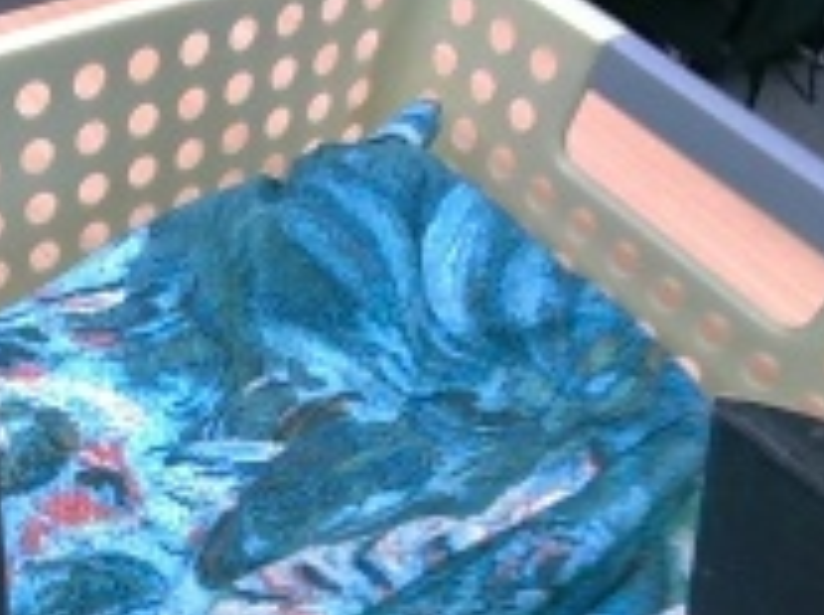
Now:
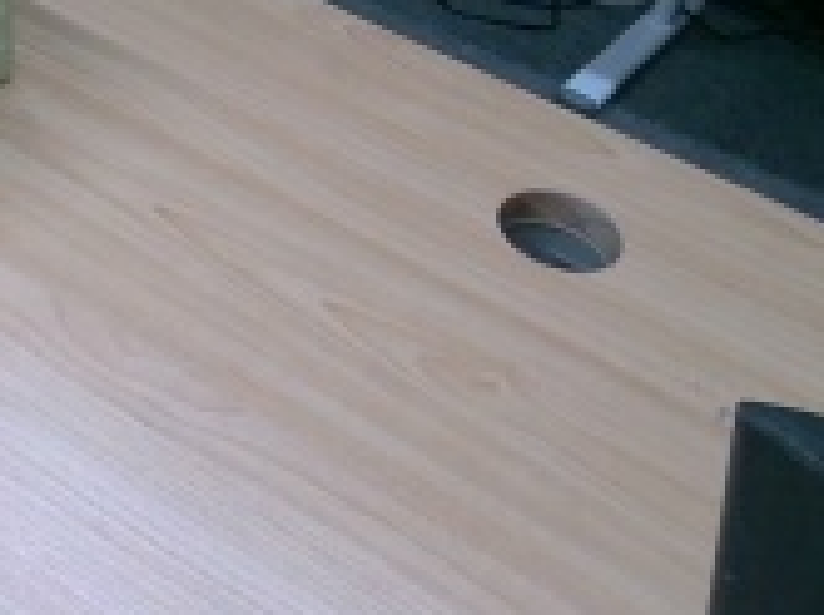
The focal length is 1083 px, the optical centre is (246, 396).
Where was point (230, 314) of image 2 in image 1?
out of view
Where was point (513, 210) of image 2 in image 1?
out of view
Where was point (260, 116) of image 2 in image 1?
out of view
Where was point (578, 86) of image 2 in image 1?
out of view
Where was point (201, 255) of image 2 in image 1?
out of view
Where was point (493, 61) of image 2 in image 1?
out of view
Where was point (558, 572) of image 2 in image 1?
out of view
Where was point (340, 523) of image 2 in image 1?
out of view
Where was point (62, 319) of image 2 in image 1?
out of view
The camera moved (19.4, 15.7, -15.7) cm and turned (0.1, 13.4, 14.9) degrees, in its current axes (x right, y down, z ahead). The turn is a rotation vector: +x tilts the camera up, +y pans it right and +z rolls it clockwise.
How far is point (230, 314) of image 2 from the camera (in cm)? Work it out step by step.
Same point in image 1: out of view, so can't triangulate
Depth ≈ 37.0 cm
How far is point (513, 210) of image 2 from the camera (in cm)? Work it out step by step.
Same point in image 1: out of view, so can't triangulate
Depth ≈ 44.0 cm
